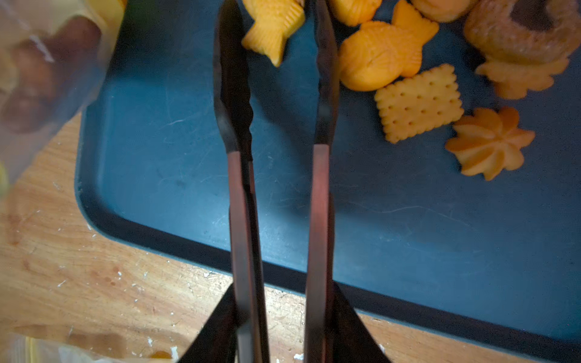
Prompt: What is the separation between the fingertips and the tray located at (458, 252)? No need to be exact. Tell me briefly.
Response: The gap between the jaw tips and the tray located at (458, 252) is about 13 cm.

